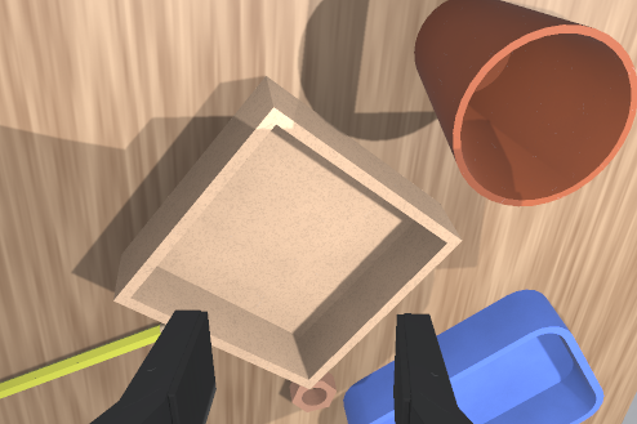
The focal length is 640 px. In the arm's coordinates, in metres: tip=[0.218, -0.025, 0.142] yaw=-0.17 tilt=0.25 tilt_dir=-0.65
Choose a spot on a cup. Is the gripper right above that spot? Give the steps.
Cup: pixel (526, 98)
Going straight down, the gripper lands at: (239, 18)
Offset right in the image: about 0.130 m
Offset up in the image: about -0.037 m
Image right, in the arm's axes = (cos(yaw), sin(yaw)) = (cos(-0.17), sin(-0.17)) = (0.986, -0.169)
Image up, in the arm's axes = (-sin(yaw), cos(yaw)) = (0.169, 0.986)
Move = offset right * image right + offset up * image up = 0.130 * (0.986, -0.169) + (-0.037) * (0.169, 0.986) = (0.122, -0.058) m
Goal = tip + move = (0.218, -0.025) + (0.122, -0.058) = (0.340, -0.083) m
Distance to move = sqrt(0.122^2 + (-0.058)^2) = 0.135 m
Lined up (within 0.02 m)? 0.135 >= 0.02, so no
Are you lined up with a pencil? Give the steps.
Pencil: pixel (57, 369)
Going straight down, the gripper lands at: (239, 18)
Offset right in the image: about -0.121 m
Offset up in the image: about -0.190 m
Image right, in the arm's axes = (cos(yaw), sin(yaw)) = (cos(-0.17), sin(-0.17)) = (0.986, -0.169)
Image up, in the arm's axes = (-sin(yaw), cos(yaw)) = (0.169, 0.986)
Move = offset right * image right + offset up * image up = -0.121 * (0.986, -0.169) + (-0.190) * (0.169, 0.986) = (-0.151, -0.167) m
Goal = tip + move = (0.218, -0.025) + (-0.151, -0.167) = (0.067, -0.192) m
Distance to move = sqrt((-0.151)^2 + (-0.167)^2) = 0.225 m
Lined up (within 0.02 m)? 0.225 >= 0.02, so no
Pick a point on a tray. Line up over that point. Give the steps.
Tray: pixel (285, 240)
Going straight down, the gripper lands at: (239, 18)
Offset right in the image: about 0.014 m
Offset up in the image: about -0.122 m
Image right, in the arm's axes = (cos(yaw), sin(yaw)) = (cos(-0.17), sin(-0.17)) = (0.986, -0.169)
Image up, in the arm's axes = (-sin(yaw), cos(yaw)) = (0.169, 0.986)
Move = offset right * image right + offset up * image up = 0.014 * (0.986, -0.169) + (-0.122) * (0.169, 0.986) = (-0.007, -0.123) m
Goal = tip + move = (0.218, -0.025) + (-0.007, -0.123) = (0.211, -0.148) m
Distance to move = sqrt((-0.007)^2 + (-0.123)^2) = 0.123 m
Lined up before moving (within 0.02 m)? 0.123 >= 0.02, so no
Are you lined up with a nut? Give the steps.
Nut: pixel (315, 395)
Going straight down, the gripper lands at: (239, 18)
Offset right in the image: about 0.026 m
Offset up in the image: about -0.248 m
Image right, in the arm's axes = (cos(yaw), sin(yaw)) = (cos(-0.17), sin(-0.17)) = (0.986, -0.169)
Image up, in the arm's axes = (-sin(yaw), cos(yaw)) = (0.169, 0.986)
Move = offset right * image right + offset up * image up = 0.026 * (0.986, -0.169) + (-0.248) * (0.169, 0.986) = (-0.016, -0.249) m
Goal = tip + move = (0.218, -0.025) + (-0.016, -0.249) = (0.202, -0.274) m
Distance to move = sqrt((-0.016)^2 + (-0.249)^2) = 0.250 m
Lined up (within 0.02 m)? 0.250 >= 0.02, so no
